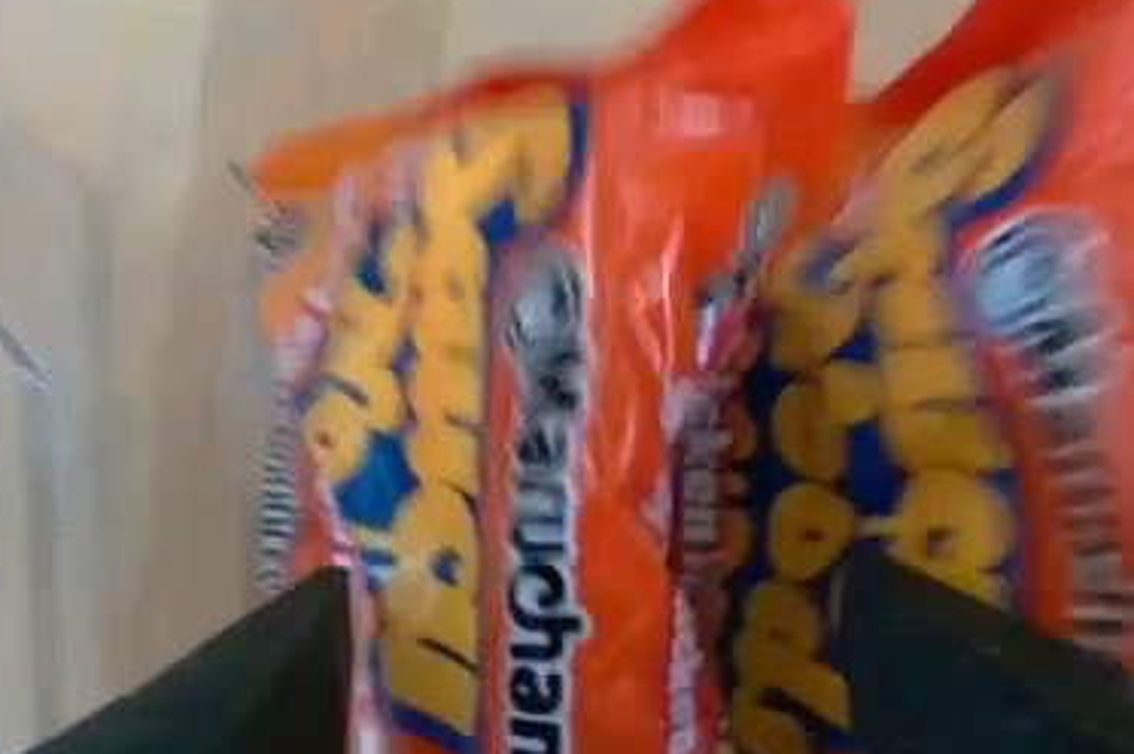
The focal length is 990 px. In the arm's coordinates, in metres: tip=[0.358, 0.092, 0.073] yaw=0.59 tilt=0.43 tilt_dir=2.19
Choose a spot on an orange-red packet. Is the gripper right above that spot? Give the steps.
Orange-red packet: at (490, 518)
Spot straight below the gripper: (581, 629)
Gap right in the image ≈ -0.010 m
Gap up in the image ≈ 0.012 m
Image right, in the arm's axes = (cos(yaw), sin(yaw)) = (cos(0.59), sin(0.59)) = (0.831, 0.556)
Image up, in the arm's axes = (-sin(yaw), cos(yaw)) = (-0.556, 0.831)
Move = gap right × image right + gap up × image up = -0.010 × (0.831, 0.556) + 0.012 × (-0.556, 0.831) = (-0.015, 0.004) m
Target = tip + move = (0.358, 0.092) + (-0.015, 0.004) = (0.343, 0.096) m
Length of the move = √((-0.015)² + 0.004²) = 0.016 m
Lined up (within 0.02 m)? 0.016 < 0.02, so yes
